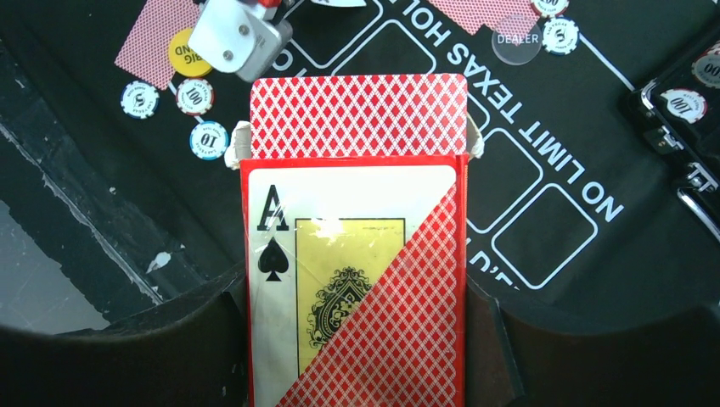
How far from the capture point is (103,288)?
378mm

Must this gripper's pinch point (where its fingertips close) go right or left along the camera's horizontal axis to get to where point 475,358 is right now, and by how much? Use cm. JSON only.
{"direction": "right", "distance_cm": 1.9}

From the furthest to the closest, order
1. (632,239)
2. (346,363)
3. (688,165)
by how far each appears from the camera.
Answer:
(632,239)
(688,165)
(346,363)

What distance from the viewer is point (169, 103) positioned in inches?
14.99

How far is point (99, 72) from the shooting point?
15.05 inches

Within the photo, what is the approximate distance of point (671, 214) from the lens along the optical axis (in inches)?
14.63

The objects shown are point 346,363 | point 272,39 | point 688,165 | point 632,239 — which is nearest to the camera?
point 346,363

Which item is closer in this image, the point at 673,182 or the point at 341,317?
the point at 341,317

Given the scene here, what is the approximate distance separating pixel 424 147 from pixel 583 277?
1.153ft

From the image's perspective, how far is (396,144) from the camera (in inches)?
4.13

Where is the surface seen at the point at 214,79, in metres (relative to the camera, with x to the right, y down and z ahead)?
(-0.152, -0.133, 0.381)

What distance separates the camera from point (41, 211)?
38.0 cm

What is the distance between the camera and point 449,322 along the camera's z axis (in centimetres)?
7.4

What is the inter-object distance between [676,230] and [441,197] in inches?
15.91

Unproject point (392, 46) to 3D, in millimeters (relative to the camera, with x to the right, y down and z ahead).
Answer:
(33, -166, 379)

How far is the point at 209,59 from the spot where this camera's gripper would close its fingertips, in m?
0.160

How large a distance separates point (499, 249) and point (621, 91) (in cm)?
20.7

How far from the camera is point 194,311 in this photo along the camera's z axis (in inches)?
3.04

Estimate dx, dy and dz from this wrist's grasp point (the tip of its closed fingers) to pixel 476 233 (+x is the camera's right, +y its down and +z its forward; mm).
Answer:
(120, 8, 226)

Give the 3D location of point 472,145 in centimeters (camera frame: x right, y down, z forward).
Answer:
(3.2, -1.8, 10.5)

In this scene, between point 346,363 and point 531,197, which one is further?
point 531,197

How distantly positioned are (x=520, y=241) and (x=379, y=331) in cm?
31.3

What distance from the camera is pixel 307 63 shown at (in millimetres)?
380

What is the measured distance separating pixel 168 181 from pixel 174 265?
8.7cm

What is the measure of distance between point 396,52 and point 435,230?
0.323 m

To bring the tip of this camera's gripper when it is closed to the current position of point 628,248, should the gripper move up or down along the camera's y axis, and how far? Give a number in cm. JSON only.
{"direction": "down", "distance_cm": 2.3}

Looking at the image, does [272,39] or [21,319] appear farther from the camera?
[21,319]
